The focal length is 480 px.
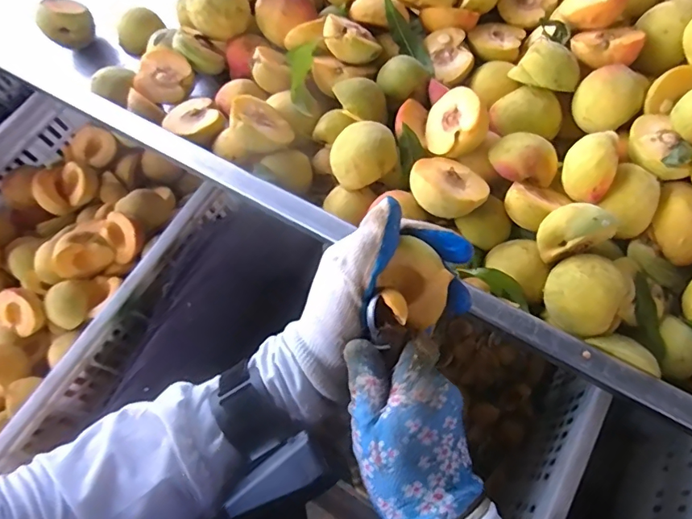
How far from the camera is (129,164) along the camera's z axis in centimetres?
76.1

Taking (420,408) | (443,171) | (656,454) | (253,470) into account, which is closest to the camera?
(420,408)

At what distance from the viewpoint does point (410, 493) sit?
269 millimetres

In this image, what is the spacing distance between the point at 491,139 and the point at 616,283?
178 mm

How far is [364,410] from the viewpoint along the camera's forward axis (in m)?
0.284

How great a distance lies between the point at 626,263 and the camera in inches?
14.53

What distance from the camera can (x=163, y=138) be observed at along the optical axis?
1.562 ft

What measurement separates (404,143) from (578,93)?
165 millimetres

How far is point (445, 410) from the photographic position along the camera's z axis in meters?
0.281

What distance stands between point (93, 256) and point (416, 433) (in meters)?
0.524

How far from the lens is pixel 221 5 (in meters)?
0.513

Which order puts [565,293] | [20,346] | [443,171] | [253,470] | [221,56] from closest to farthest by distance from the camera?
[253,470], [565,293], [443,171], [221,56], [20,346]

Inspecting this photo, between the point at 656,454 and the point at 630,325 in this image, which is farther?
the point at 656,454

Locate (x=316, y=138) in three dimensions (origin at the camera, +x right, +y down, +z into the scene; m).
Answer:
(-0.028, -0.122, 0.486)

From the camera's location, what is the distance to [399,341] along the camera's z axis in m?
0.297

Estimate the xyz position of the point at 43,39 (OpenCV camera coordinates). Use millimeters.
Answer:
(-729, -534, 1235)

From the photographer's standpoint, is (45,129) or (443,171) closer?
(443,171)

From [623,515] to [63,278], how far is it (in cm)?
79.6

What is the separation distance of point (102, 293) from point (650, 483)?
0.755m

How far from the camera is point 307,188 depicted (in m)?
0.486

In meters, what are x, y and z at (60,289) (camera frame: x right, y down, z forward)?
(-0.353, 0.038, 0.632)

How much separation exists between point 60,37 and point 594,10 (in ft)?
1.897

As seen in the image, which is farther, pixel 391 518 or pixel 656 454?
pixel 656 454
